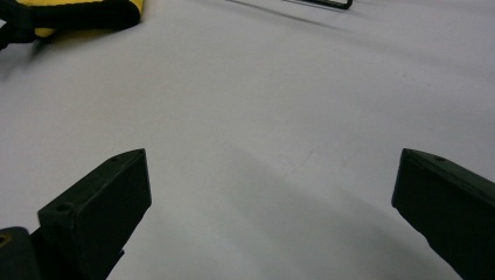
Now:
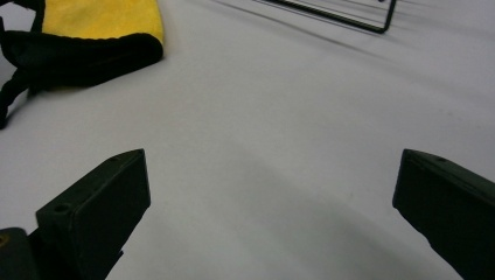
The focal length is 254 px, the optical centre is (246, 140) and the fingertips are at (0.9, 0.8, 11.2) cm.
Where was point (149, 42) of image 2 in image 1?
[128, 6]
